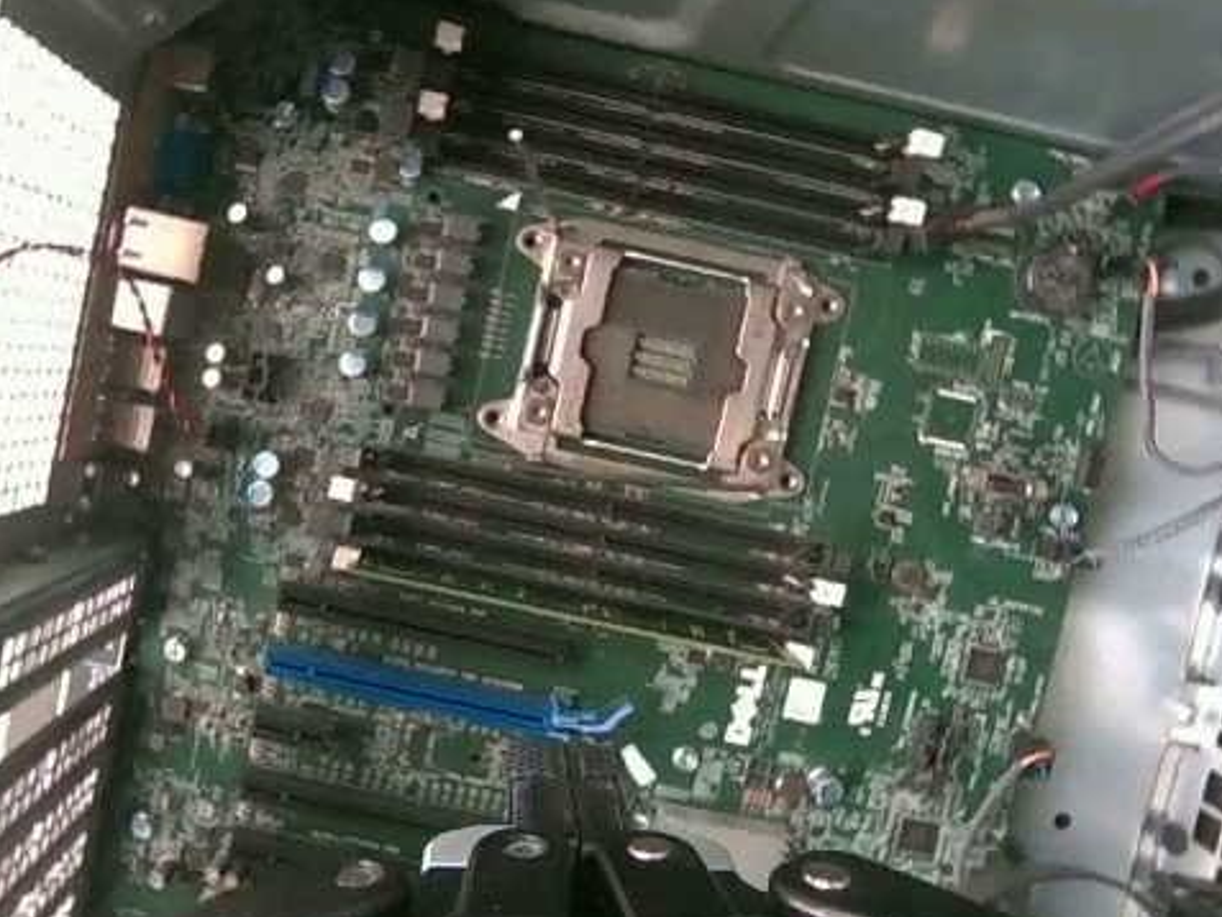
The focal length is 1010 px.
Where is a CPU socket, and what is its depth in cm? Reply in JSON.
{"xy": [669, 344], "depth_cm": 31.4}
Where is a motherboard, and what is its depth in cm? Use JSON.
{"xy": [595, 421], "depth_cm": 31.5}
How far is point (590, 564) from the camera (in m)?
0.315
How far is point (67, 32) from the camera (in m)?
0.233
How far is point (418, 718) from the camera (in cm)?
32.3
